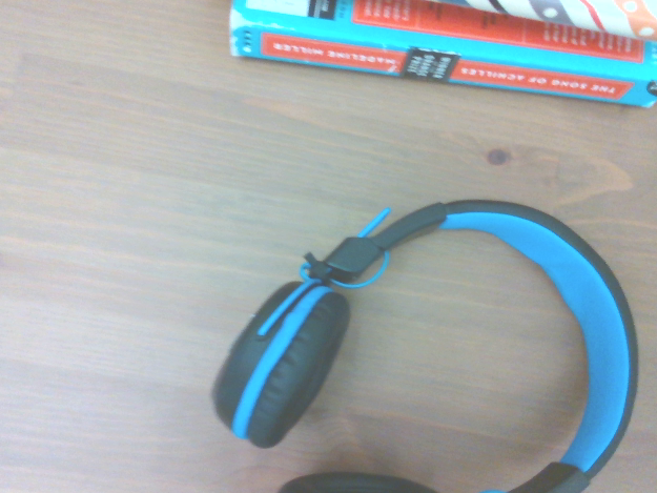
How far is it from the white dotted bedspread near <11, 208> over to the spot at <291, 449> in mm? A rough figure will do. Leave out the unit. no white dotted bedspread visible
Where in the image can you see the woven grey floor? not in frame
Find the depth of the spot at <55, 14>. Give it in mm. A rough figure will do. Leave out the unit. 318
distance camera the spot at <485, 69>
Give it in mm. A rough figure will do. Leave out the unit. 309
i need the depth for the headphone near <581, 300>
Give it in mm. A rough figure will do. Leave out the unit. 304
